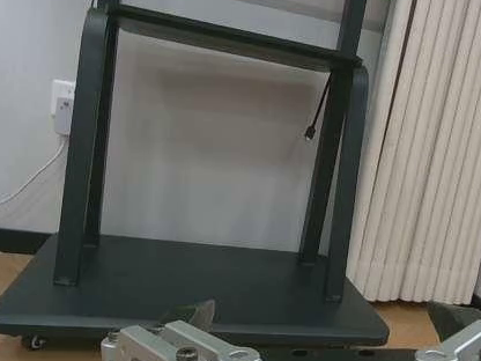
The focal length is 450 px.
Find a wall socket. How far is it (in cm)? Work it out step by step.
Pixel: (63, 89)
Endpoints: (59, 134), (64, 80)
Apparent span = sqrt((64 - 59)^2 + (134 - 80)^2) = 54 px
Real span: about 12.5 cm
Distance = focal length * real span / apparent span = 450 * 12.5 / 54 = 104.2 cm
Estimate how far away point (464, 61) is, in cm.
106.1
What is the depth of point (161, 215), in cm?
114.0
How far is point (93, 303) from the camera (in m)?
0.771
